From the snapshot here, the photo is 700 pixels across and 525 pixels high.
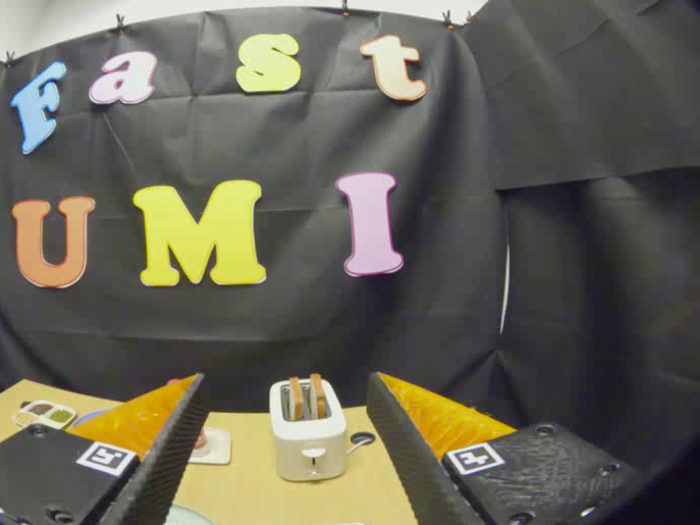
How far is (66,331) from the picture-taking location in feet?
2.19

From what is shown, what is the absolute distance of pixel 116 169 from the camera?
704mm

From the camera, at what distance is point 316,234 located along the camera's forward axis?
0.84 m

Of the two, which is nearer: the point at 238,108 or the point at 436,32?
the point at 238,108

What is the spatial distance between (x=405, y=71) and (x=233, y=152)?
61.2 centimetres

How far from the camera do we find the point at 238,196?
79.6cm

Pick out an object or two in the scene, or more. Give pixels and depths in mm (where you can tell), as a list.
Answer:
- tray [45,413]
- toaster [308,429]: 464 mm

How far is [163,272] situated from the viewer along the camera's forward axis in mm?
754

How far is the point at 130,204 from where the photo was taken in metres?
0.72

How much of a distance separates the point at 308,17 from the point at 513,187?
92.2 cm

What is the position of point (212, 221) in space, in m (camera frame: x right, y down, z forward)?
(-0.349, -0.117, 0.782)

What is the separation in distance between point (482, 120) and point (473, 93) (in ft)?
0.37

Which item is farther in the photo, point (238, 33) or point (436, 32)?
point (436, 32)

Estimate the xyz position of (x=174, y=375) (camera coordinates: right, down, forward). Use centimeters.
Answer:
(-46.3, 37.3, 76.2)

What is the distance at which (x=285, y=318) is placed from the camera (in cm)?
83.1

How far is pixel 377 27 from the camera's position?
846 mm

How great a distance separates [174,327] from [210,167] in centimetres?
50.1
